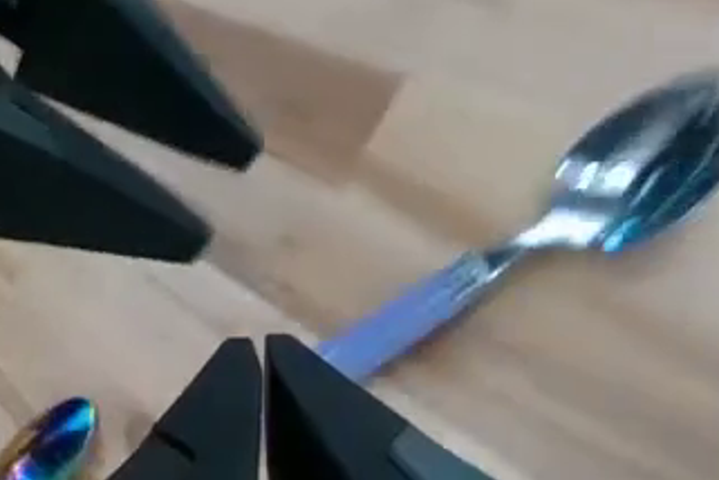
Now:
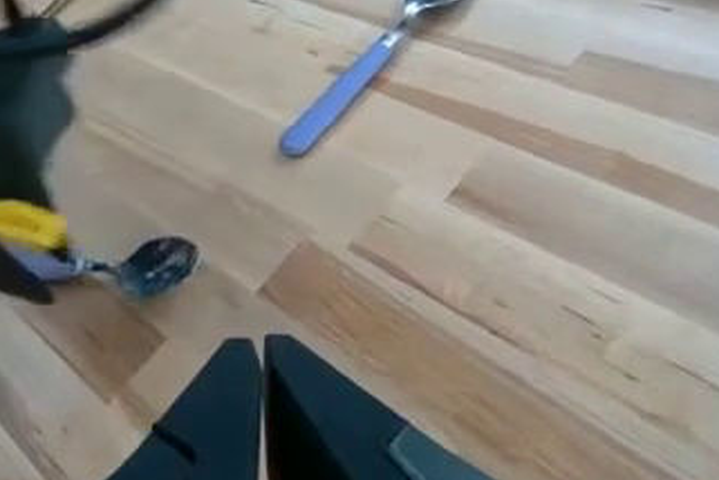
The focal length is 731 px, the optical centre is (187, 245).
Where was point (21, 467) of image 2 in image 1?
[233, 299]
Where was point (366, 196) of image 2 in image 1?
out of view
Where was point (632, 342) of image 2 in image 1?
out of view
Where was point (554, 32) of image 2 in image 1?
out of view
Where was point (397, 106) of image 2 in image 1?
out of view
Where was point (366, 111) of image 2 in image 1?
out of view
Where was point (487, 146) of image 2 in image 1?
out of view
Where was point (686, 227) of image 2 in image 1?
out of view
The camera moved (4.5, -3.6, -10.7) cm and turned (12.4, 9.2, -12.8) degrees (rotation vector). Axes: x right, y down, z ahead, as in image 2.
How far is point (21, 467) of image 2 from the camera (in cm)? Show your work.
In image 1: (233, 299)
Lens distortion: small
With the camera's turn undone = (233, 299) rotated by (-12.4, -9.2, 12.8) degrees = (83, 459)
Disparity in x = 83 - 21 = 62 px
Pixels from centre = 83 - 187 = -104 px
Depth = (focal length * move right - pixels from centre * move ahead) / disparity = (731 * 4.5 - (-104) * (-10.7)) / 62 = (3289.5 - 1112.8) / 62 = 2176.7 / 62 = 35.1 cm
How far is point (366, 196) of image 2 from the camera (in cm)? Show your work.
In image 1: out of view, so can't triangulate
Estimated depth ≈ 36.7 cm
